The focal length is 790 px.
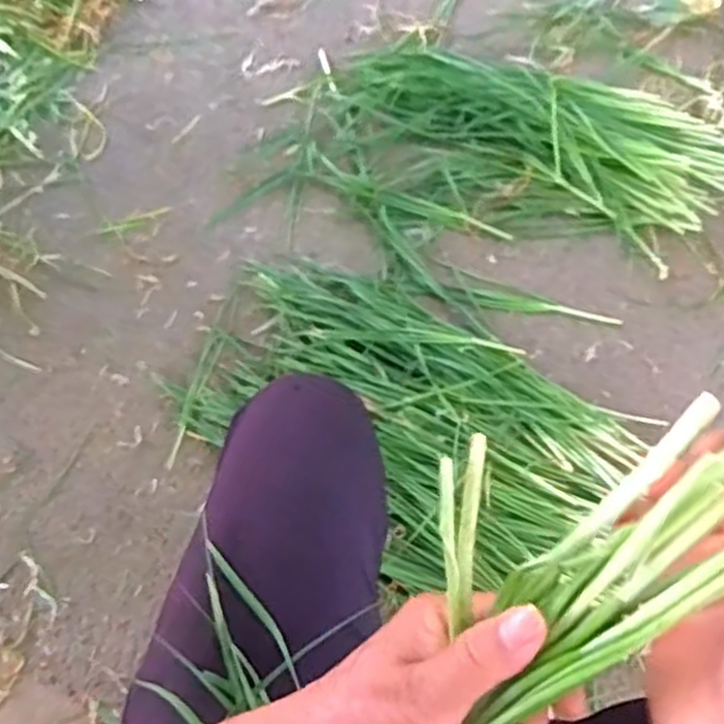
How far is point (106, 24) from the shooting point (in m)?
1.324

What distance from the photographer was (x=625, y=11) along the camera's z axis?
4.234 feet

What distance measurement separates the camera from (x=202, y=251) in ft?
3.651

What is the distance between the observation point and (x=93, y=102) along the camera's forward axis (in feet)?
4.075

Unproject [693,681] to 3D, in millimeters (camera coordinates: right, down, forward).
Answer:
(120, 116, 267)

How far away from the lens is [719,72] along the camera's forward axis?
3.978 ft

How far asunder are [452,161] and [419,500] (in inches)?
20.65

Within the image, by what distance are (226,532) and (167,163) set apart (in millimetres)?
809

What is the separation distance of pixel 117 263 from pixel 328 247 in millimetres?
281

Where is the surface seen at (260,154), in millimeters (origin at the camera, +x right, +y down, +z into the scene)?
(-139, -277, 1183)

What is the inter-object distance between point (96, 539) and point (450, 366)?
1.515 feet

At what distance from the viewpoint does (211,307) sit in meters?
1.058

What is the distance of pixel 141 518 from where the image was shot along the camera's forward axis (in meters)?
0.931

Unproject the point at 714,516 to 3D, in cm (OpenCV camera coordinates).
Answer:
(12.1, 5.4, 26.1)

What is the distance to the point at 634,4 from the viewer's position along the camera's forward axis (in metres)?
1.290

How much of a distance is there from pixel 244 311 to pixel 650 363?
0.522 metres

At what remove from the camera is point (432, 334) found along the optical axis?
96.5 centimetres
